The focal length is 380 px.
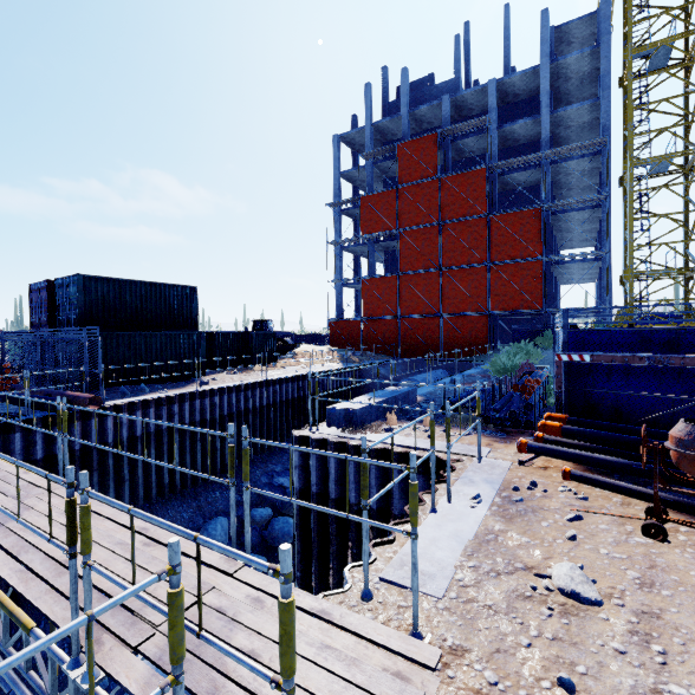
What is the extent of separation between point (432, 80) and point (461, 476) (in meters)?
49.5

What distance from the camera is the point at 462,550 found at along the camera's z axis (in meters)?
4.06

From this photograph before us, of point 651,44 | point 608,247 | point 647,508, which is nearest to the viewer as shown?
point 647,508

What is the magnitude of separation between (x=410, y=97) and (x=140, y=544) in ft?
154

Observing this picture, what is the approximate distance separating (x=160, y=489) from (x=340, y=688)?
1456 centimetres

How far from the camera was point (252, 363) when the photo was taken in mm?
25924

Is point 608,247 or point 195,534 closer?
point 195,534

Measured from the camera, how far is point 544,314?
29.0 meters

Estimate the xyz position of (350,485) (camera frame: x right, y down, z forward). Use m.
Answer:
(0.05, 2.90, 8.05)

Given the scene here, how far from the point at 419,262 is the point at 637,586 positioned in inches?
1273

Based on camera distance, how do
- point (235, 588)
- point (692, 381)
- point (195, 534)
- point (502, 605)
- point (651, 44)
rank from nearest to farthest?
1. point (195, 534)
2. point (502, 605)
3. point (235, 588)
4. point (692, 381)
5. point (651, 44)

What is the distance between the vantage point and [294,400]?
844 inches

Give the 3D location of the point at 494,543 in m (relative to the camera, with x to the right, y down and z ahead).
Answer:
(1.60, 2.12, 4.17)

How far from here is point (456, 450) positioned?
7404 millimetres

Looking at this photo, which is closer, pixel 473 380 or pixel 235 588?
pixel 235 588

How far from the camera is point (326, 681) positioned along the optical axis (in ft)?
8.26

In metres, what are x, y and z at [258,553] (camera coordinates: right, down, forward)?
(-3.46, 7.94, 14.69)

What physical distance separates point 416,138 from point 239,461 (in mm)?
30874

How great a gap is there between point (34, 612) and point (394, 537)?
12820 millimetres

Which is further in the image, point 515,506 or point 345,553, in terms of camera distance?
point 345,553

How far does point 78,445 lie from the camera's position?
12145mm

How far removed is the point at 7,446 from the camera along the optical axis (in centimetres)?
1072

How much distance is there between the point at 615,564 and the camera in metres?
3.74
